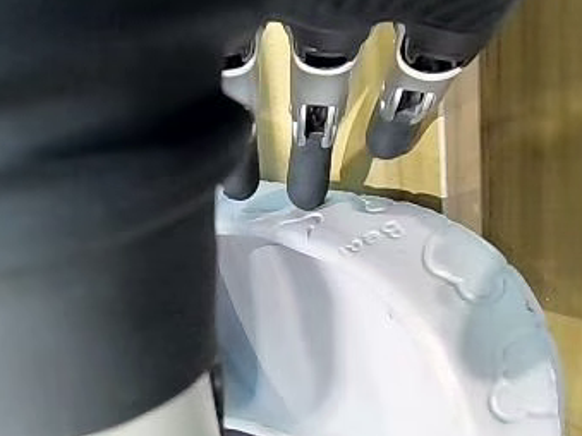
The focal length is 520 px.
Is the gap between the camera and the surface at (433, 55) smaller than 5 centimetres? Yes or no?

No.

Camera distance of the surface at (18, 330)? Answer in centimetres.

The surface at (18, 330) sits about 4.7 centimetres away.

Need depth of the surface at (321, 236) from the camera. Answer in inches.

Roughly 6.0 inches from the viewpoint.

